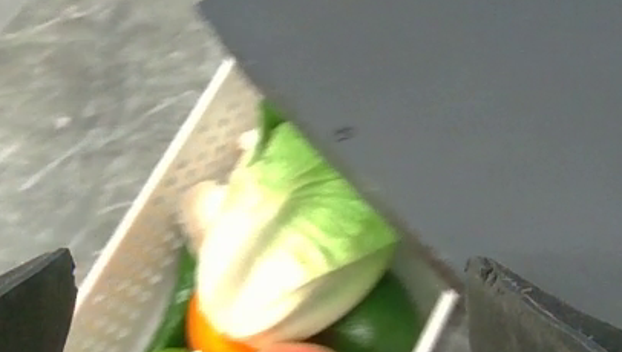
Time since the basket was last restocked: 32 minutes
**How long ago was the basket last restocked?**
It was last restocked 32 minutes ago.

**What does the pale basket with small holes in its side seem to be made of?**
Plastic, by the look of it

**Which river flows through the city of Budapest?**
The Danube flows through Budapest.

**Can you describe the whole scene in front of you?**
A light-coloured basket with holes in its side sits on a scuffed grey surface, holding a leafy vegetable with a white base along with some orange and dark green items. A flat dark grey object covers the upper right of the view. The dark tips of my gripper show at the lower left and right edges, and the picture is rather blurry.

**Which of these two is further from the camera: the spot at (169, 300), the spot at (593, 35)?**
The spot at (169, 300), I'd say.

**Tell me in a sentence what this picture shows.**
It shows a pale perforated basket of produce, including a leafy green and white vegetable, partly hidden by a flat dark grey object.

